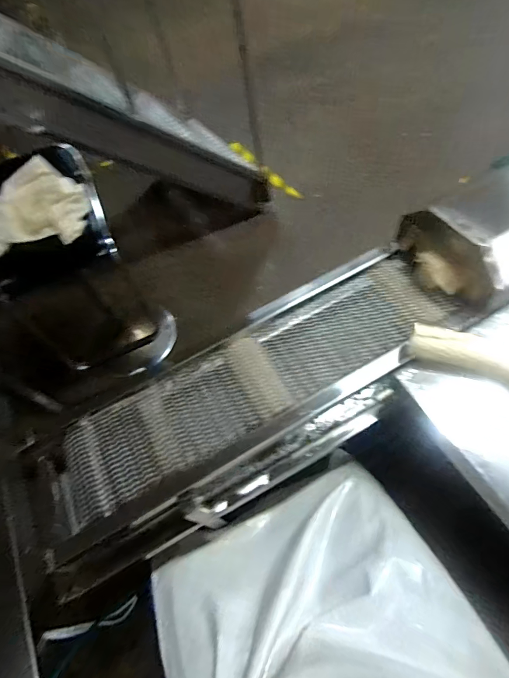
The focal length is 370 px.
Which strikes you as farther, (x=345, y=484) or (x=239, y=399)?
(x=345, y=484)

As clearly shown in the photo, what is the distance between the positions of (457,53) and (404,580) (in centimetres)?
271.0

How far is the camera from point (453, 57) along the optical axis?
2.133 meters

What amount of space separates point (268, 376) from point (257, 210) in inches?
59.04

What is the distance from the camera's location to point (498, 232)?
68.2 cm

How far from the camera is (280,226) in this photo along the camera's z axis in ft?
6.398

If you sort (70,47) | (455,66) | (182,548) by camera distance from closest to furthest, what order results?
(182,548) → (70,47) → (455,66)

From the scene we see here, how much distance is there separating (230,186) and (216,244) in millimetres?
292

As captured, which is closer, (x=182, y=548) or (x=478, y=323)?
(x=478, y=323)

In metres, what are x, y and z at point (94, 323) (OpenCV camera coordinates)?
(-0.594, -0.057, 1.387)

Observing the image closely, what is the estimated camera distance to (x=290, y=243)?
198.9cm

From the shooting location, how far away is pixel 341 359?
0.592m

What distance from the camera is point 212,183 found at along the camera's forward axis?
183.8 cm

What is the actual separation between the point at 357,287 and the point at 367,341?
0.381 ft

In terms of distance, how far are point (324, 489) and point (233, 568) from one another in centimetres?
19.7

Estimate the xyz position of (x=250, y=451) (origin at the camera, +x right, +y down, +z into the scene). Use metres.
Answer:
(-0.006, 0.163, 0.541)

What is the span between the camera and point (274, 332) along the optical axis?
2.101ft

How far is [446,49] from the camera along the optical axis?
2.123m

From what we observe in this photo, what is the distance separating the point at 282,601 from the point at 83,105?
168.0cm

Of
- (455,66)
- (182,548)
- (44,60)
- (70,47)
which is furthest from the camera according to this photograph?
(455,66)

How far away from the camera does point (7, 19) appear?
141.7cm

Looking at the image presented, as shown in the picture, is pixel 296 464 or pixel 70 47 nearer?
pixel 296 464

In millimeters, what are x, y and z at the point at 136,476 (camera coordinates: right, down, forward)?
(-172, 202, 548)
